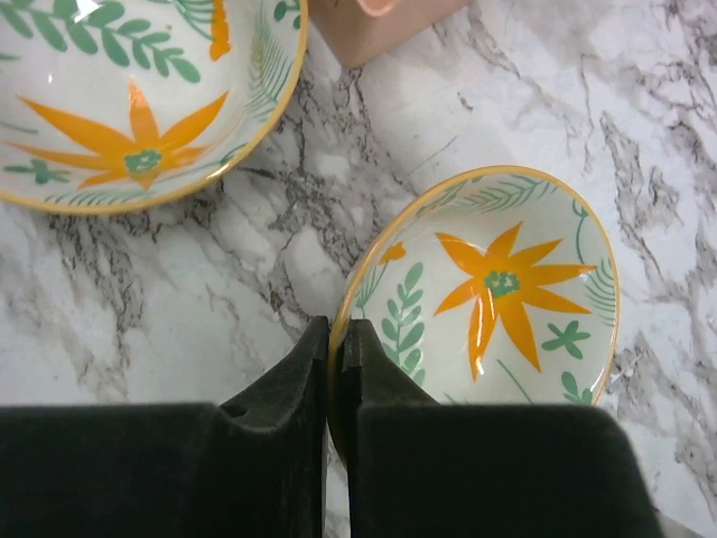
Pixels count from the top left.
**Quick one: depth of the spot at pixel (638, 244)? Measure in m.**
0.23 m

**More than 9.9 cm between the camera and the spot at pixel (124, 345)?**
Yes

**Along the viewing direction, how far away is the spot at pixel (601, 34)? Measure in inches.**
9 in

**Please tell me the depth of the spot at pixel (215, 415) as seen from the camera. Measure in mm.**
35 mm

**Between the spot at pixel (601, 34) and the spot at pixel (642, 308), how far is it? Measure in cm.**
15 cm

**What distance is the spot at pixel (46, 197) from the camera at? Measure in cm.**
12 cm

